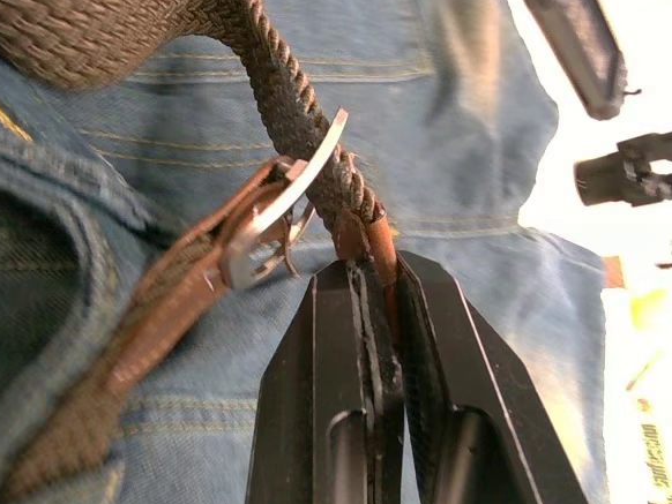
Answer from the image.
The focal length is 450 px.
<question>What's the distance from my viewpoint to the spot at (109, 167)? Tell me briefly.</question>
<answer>The spot at (109, 167) sits about 11.9 centimeters away.</answer>
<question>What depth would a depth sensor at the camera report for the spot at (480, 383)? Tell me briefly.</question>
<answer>The spot at (480, 383) sits about 6.1 centimeters away.</answer>
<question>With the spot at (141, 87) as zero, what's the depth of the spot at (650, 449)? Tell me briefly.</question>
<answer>The spot at (650, 449) is 28.6 centimeters farther back.</answer>
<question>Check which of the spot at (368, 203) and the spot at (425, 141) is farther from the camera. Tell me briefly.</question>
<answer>the spot at (425, 141)</answer>
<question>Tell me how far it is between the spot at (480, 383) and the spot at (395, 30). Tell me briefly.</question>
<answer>Approximately 23.3 centimeters.</answer>
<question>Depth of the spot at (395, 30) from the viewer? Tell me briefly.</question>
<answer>Its depth is about 24.7 centimeters.</answer>
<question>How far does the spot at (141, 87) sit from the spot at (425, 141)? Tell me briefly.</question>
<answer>Roughly 15.4 centimeters.</answer>
